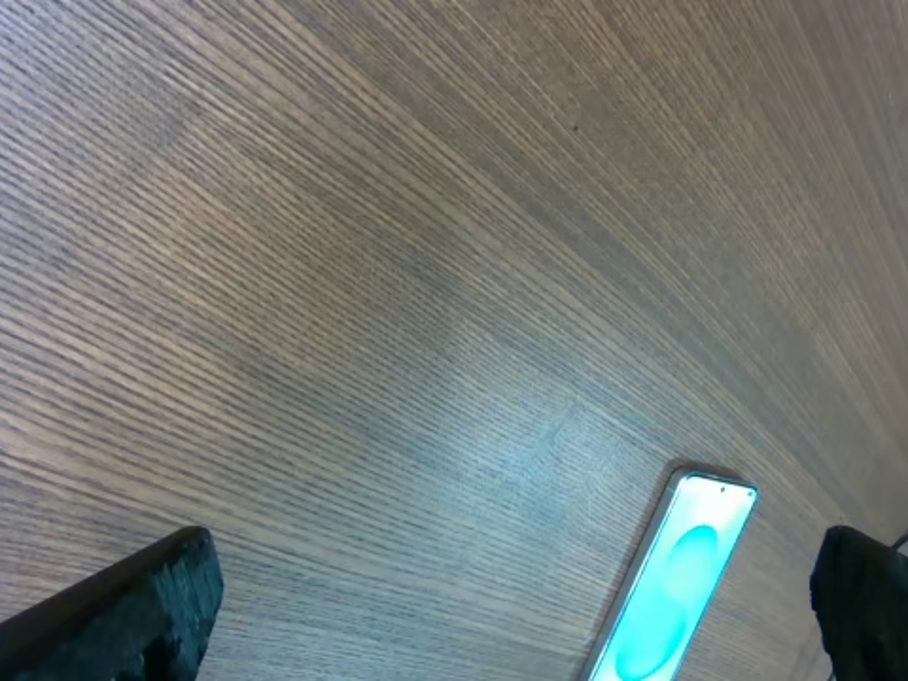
The TCP must translate sideways to align with the phone seen at x=702, y=511, by 92 mm right.
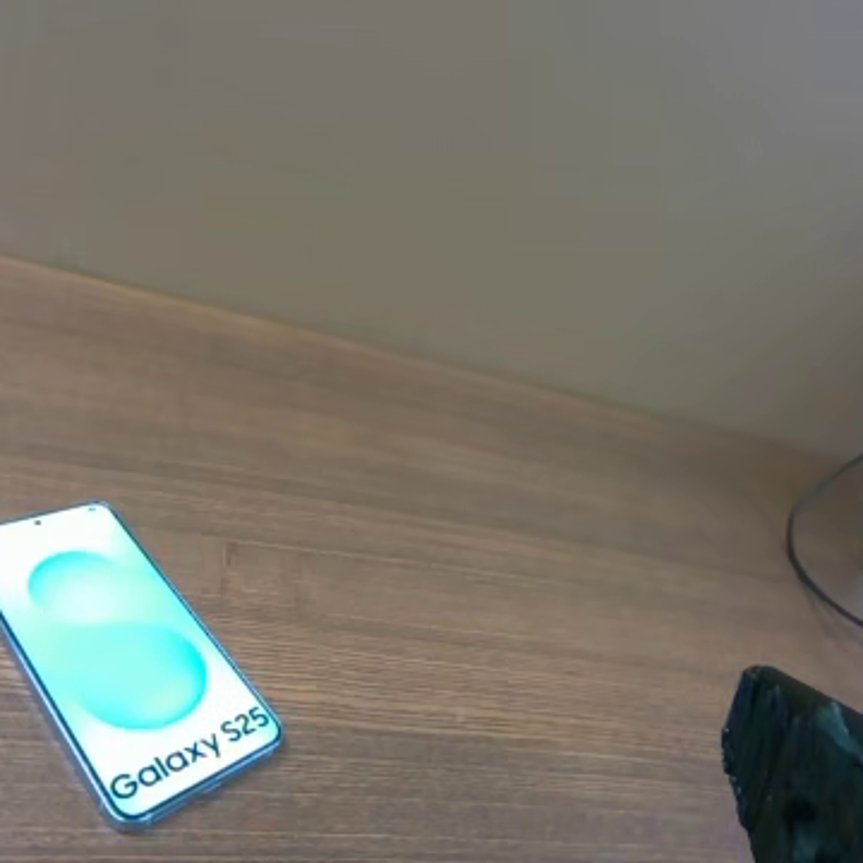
The TCP must translate sideways to align with the phone seen at x=166, y=720, by 67 mm left.
